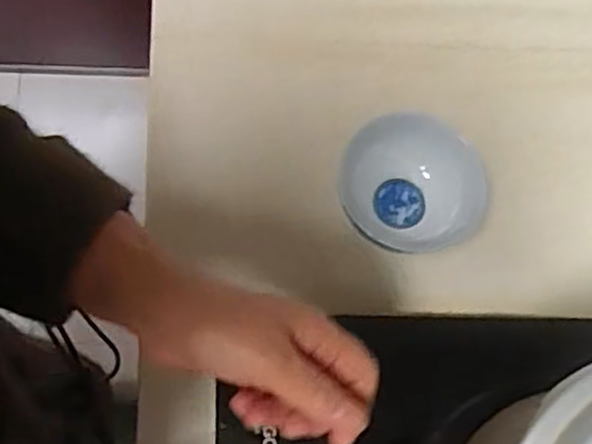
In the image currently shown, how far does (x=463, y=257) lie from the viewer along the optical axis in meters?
0.659

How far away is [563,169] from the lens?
68.9 centimetres

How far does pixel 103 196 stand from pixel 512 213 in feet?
1.352

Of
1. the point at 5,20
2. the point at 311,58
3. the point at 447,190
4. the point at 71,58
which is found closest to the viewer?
the point at 447,190

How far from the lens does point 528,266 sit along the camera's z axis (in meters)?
0.662

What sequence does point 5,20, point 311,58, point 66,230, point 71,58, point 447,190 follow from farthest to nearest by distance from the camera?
point 71,58 > point 5,20 > point 311,58 > point 447,190 > point 66,230

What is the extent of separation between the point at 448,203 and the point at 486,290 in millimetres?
84

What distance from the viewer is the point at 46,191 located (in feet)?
1.230

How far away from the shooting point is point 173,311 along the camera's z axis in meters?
0.360

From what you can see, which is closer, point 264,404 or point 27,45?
point 264,404

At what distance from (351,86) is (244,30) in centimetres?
11.9

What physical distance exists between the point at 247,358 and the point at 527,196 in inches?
16.21

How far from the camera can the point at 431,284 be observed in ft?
2.123

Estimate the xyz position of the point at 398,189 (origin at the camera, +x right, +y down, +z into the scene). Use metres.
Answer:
(0.090, -0.029, 0.651)

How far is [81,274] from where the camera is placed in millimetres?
366

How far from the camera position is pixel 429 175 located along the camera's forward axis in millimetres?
633

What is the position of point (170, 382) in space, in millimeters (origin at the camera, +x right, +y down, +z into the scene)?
(-100, 129, 579)

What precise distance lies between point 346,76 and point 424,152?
0.415ft

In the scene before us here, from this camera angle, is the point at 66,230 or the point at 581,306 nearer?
the point at 66,230

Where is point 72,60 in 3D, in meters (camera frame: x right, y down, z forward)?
(-0.404, -0.293, 1.297)

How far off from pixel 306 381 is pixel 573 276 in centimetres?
38.8

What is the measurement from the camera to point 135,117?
141.7 centimetres
